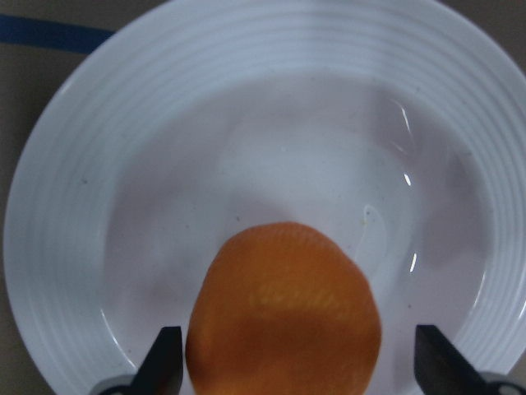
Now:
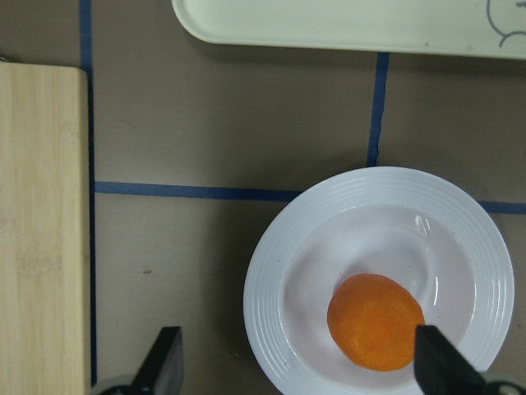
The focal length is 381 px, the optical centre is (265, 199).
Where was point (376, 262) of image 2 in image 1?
[307, 201]
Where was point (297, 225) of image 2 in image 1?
[126, 97]
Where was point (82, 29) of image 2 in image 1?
out of view
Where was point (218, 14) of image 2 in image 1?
out of view
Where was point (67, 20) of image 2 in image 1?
out of view
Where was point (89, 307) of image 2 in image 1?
out of view
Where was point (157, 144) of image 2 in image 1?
out of view
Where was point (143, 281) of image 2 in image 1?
out of view
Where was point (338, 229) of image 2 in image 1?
[229, 121]
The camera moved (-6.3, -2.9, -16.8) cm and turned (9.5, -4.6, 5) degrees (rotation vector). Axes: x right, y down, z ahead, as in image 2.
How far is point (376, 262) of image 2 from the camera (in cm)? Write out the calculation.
Match in image 1: (307, 201)
Lens distortion: small
Corrected for the turn = (307, 201) rotated by (-9.5, 4.6, -5) degrees = (342, 260)
Shift in x = 342 − 376 = -34 px
Pixels from centre = 342 − 265 = 77 px
Depth = (focal length × move right − pixels from centre × move ahead) ÷ shift = (381 × (-6.3) − 77 × (-16.8)) ÷ (-34) = (-2400.3 − (-1293.6)) ÷ (-34) = -1106.7 ÷ (-34) = 32.6 cm
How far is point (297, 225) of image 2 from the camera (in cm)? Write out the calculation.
Match in image 1: (126, 97)
Lens distortion: small
Corrected for the turn = (126, 97) rotated by (-9.5, 4.6, -5) degrees = (158, 174)
Shift in x = 158 − 297 = -139 px
Pixels from centre = 158 − 265 = -107 px
Depth = (focal length × move right − pixels from centre × move ahead) ÷ shift = (381 × (-6.3) − (-107) × (-16.8)) ÷ (-139) = (-2400.3 − 1797.6) ÷ (-139) = -4197.9 ÷ (-139) = 30.2 cm
